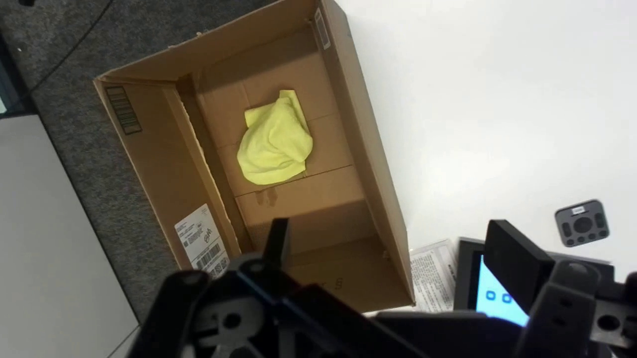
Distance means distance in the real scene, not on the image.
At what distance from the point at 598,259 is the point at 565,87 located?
0.362 m

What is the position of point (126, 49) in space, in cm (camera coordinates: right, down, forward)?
(-82.3, -55.8, 154.9)

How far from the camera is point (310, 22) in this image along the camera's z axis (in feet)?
2.195

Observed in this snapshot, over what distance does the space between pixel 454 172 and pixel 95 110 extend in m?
1.599

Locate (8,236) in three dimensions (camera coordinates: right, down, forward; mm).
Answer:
(-1191, 213, 1397)

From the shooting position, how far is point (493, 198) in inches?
29.27

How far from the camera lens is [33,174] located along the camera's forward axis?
61.10 inches

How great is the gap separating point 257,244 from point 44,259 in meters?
1.189

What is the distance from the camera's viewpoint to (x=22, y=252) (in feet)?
4.698

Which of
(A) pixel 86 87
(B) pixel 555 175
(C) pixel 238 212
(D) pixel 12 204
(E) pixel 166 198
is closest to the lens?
(E) pixel 166 198

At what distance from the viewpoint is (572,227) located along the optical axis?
28.56 inches

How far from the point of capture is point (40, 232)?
1523 mm

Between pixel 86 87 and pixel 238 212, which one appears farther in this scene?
pixel 86 87

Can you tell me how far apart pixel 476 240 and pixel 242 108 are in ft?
1.858

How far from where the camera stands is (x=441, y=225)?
2.570 feet

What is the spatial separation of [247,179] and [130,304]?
5.021 feet

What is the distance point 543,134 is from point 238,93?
60.8 cm

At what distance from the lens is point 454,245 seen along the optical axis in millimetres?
786

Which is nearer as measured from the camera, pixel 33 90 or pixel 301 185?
pixel 301 185

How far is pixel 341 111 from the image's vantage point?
712 millimetres

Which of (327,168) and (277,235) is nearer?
(277,235)

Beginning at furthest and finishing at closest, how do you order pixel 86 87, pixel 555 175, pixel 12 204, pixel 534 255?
pixel 86 87, pixel 12 204, pixel 555 175, pixel 534 255

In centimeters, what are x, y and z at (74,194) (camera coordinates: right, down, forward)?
(-116.1, 6.0, 172.6)
